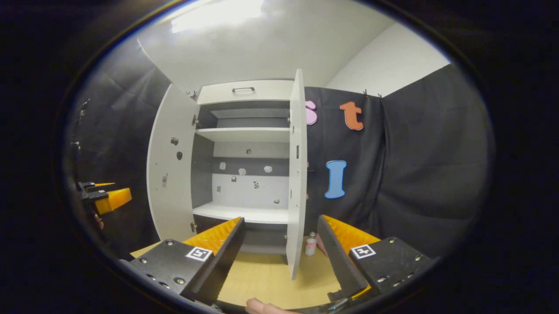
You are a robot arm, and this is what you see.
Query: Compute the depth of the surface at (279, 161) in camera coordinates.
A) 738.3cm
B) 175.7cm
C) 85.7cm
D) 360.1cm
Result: C
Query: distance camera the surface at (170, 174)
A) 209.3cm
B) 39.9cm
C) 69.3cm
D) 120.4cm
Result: B
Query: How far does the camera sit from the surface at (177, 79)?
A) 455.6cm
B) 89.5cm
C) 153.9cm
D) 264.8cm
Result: C
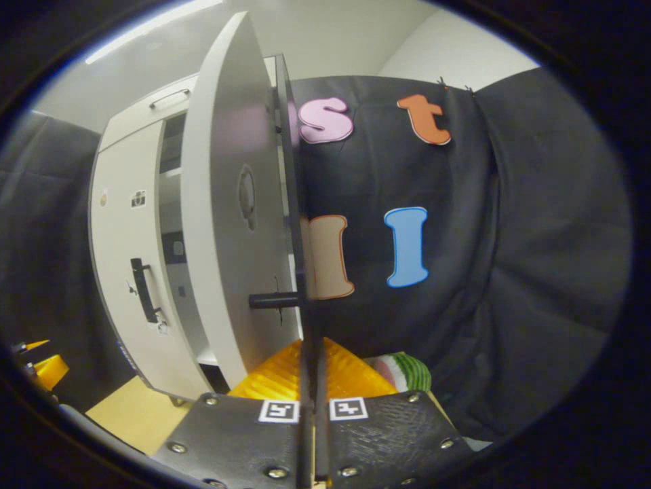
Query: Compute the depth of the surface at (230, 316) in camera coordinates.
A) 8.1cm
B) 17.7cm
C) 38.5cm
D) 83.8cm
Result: A
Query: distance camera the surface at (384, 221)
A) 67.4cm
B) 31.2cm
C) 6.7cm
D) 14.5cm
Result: A
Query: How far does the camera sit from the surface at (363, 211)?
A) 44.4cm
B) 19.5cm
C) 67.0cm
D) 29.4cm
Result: C
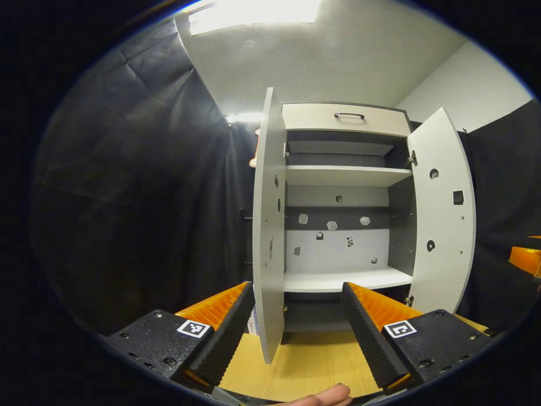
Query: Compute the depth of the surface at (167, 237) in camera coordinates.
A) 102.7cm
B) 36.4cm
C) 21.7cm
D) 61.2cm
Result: D
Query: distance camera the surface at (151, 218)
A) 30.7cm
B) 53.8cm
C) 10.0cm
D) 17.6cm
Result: B
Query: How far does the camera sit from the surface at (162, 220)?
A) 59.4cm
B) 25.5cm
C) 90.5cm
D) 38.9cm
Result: A
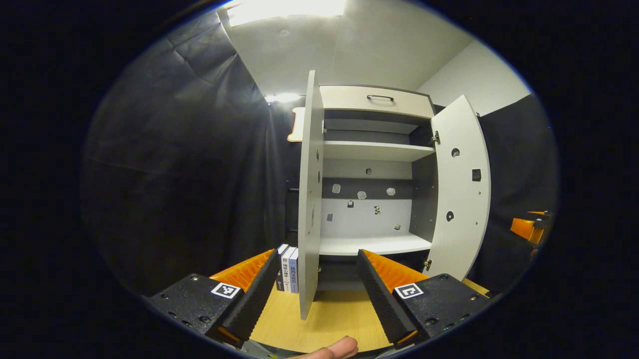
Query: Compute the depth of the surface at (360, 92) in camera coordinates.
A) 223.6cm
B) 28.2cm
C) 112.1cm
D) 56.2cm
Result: D
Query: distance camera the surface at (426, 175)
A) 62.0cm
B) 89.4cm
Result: A
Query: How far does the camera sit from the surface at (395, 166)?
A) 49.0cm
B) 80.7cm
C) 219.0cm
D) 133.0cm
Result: B
